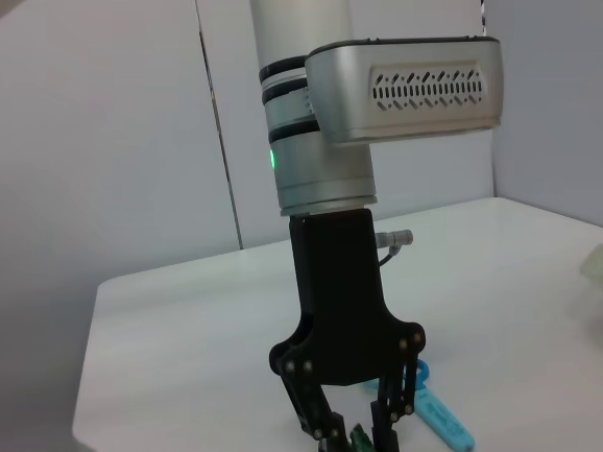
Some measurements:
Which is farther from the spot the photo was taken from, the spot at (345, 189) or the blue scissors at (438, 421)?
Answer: the blue scissors at (438, 421)
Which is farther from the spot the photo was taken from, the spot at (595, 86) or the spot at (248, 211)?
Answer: the spot at (248, 211)
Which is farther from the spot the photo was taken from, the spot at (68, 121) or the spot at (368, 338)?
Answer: the spot at (68, 121)
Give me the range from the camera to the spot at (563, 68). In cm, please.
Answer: ~77.2 centimetres
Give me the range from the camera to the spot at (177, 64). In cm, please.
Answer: ~84.1 centimetres
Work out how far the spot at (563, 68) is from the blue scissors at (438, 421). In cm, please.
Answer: ~53.6 centimetres
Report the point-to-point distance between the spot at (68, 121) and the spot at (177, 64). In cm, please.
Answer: ~15.8 centimetres
